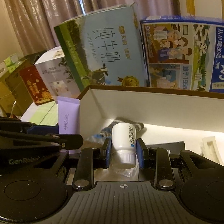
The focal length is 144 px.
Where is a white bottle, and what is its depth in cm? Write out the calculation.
Location: (124, 141)
Opposite edges: (124, 122), (124, 169)
Size in the image = 169 - 122 = 47 px
Physical size ≈ 4.6 cm
Distance = focal length · physical size / size in the image = 144 · 4.6 / 47 = 14.1 cm
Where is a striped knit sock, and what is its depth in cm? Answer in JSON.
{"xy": [139, 126], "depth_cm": 32.8}
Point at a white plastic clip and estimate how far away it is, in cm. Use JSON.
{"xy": [210, 147], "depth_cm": 25.0}
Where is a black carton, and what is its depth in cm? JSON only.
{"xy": [172, 145], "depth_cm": 22.8}
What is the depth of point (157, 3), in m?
0.935
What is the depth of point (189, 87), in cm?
38.7
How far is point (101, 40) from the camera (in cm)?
30.7
